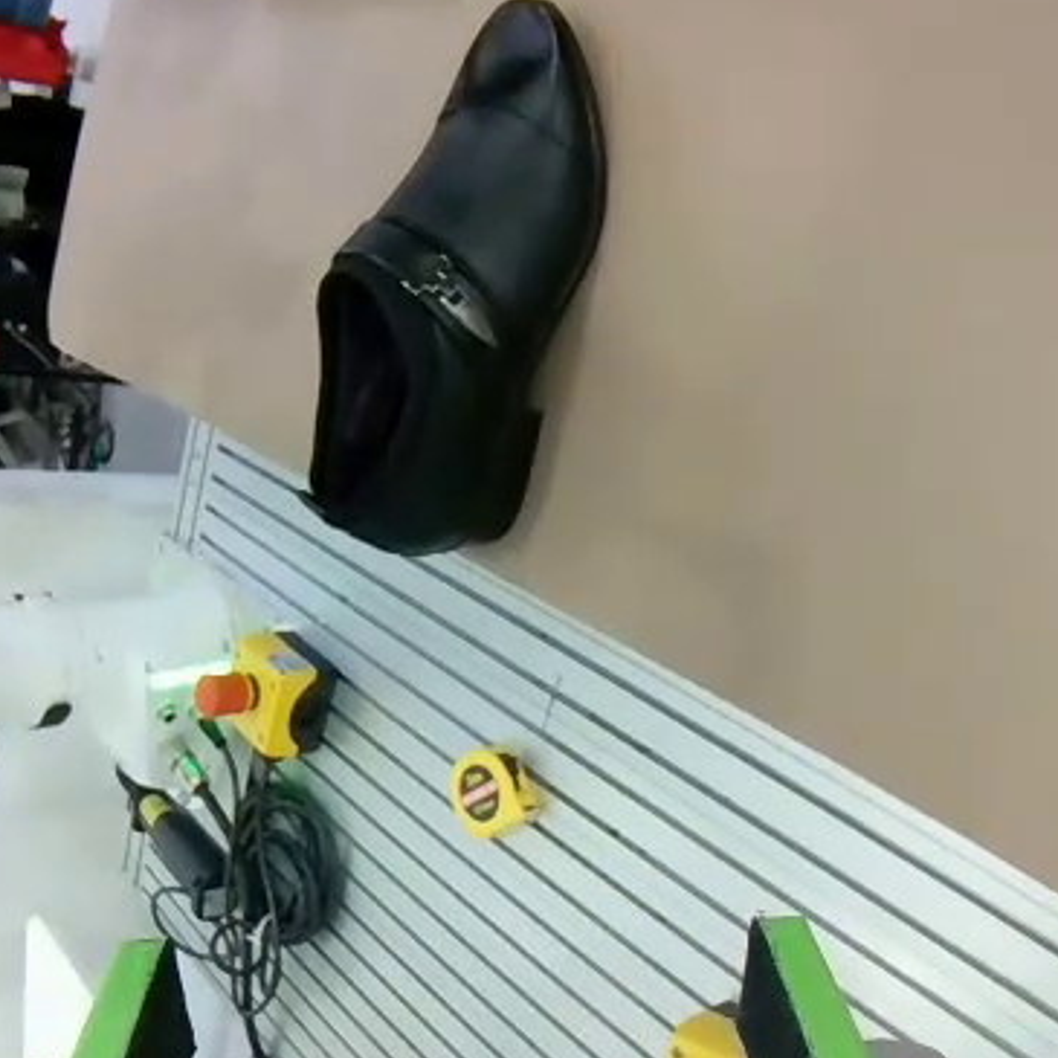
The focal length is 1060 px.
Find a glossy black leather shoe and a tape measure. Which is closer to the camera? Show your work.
Glossy black leather shoe: pixel (442, 302), depth ≈ 43.3 cm
Tape measure: pixel (494, 789), depth ≈ 70.1 cm
Depths: 43.3 < 70.1
Answer: glossy black leather shoe
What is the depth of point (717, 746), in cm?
58.9
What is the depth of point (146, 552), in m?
2.09
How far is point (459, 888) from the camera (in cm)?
76.2
